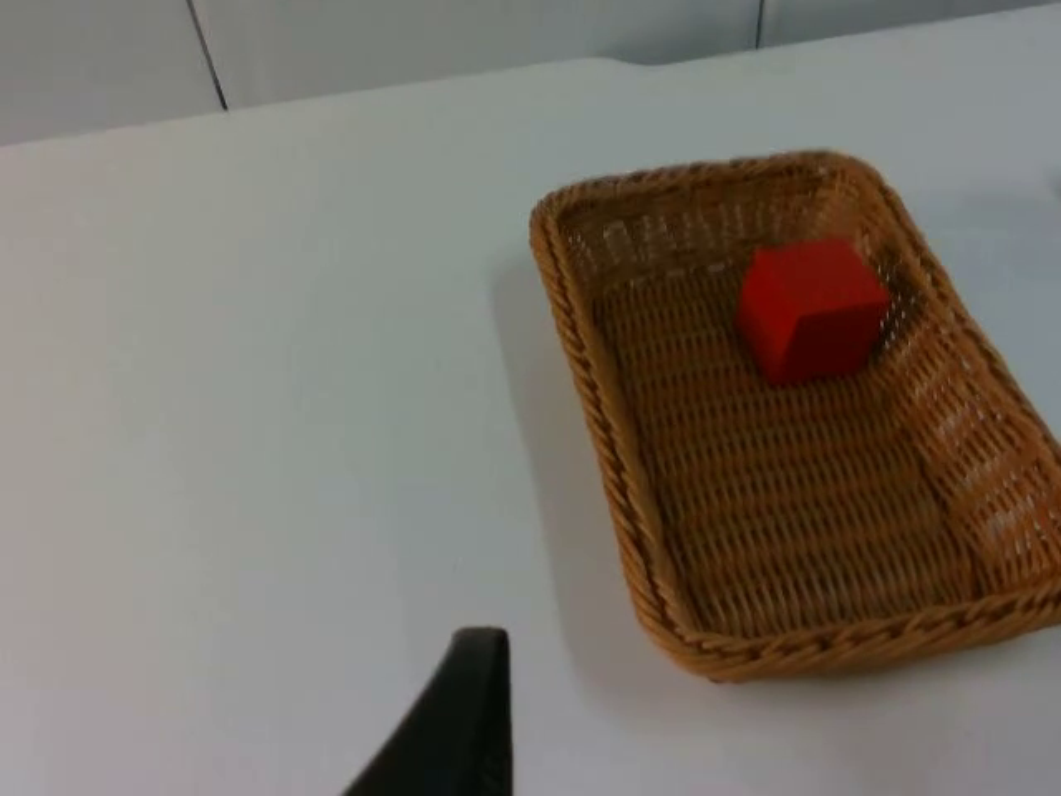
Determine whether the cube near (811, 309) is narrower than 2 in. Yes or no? No
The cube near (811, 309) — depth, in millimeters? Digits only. 470
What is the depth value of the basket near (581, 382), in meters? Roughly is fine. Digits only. 0.45
